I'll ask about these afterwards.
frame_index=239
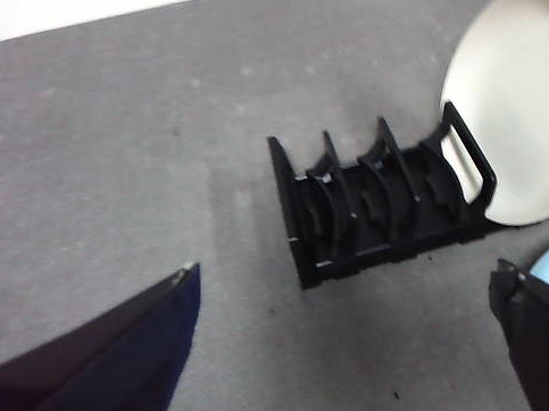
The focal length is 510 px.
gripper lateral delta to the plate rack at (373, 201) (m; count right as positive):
0.025
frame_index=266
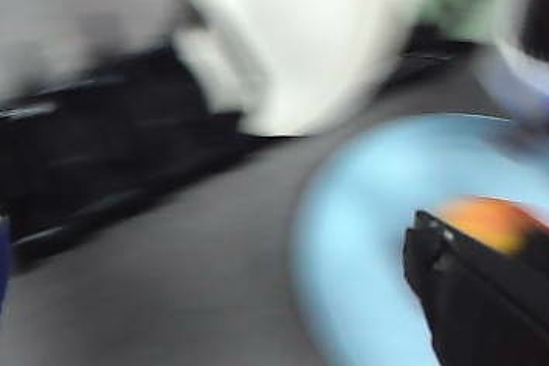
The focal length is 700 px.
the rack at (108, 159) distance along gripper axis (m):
0.309
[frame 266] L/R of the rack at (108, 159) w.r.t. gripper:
left
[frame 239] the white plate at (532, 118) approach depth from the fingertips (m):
0.318
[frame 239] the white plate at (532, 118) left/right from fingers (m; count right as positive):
0.159
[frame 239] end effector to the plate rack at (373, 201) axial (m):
0.338
